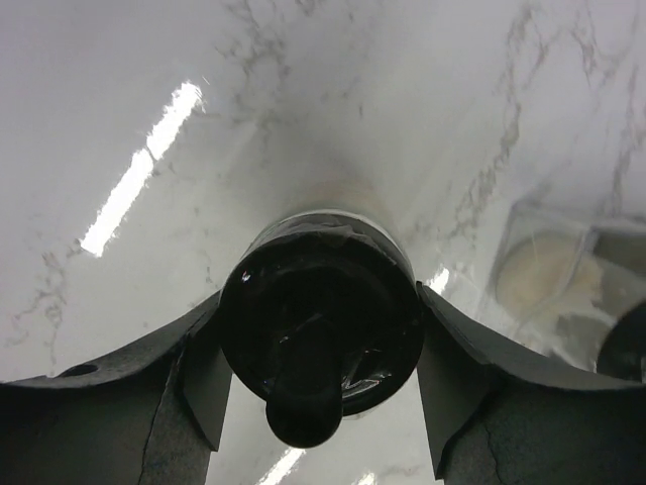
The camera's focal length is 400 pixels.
more distant: the point at 281,237 or the point at 69,271: the point at 69,271
more distant: the point at 18,277 or the point at 519,128: the point at 519,128
more distant: the point at 106,297 or the point at 156,443: the point at 106,297
the point at 531,206 depth from viewpoint: 26.3 centimeters
